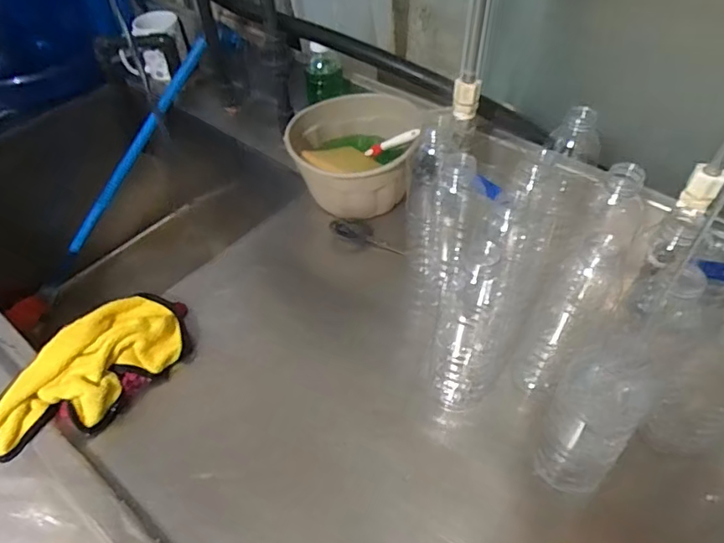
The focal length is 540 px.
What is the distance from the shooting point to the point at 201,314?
0.65m

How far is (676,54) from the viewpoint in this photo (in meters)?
0.76

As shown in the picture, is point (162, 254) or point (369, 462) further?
point (162, 254)

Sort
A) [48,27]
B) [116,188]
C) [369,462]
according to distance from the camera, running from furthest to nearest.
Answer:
[116,188], [48,27], [369,462]

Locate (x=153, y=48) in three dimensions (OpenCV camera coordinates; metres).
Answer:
(-0.371, -0.398, 0.953)

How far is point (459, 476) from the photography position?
53.1 centimetres

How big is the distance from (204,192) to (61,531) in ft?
3.00

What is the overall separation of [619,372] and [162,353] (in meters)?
0.45

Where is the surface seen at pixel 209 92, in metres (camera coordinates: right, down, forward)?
(-0.295, -0.345, 1.031)

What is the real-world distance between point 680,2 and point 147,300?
0.79 meters

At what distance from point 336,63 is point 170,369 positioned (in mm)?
471

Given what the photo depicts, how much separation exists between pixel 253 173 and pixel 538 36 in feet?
2.42

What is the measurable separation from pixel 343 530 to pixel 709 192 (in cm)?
44.0

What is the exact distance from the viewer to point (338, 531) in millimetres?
479

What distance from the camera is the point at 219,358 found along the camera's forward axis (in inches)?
24.46

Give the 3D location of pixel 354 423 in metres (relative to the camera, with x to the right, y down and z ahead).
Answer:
(-0.008, 0.159, 0.560)

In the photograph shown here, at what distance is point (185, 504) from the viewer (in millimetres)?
509

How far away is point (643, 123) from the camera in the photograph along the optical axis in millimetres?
802

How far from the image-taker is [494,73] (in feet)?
2.31

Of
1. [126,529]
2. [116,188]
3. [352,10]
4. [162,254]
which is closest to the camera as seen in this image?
[126,529]

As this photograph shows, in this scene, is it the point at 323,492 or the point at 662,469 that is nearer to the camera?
the point at 323,492

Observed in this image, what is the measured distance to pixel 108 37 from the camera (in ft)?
3.01

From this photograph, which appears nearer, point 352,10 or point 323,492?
point 323,492
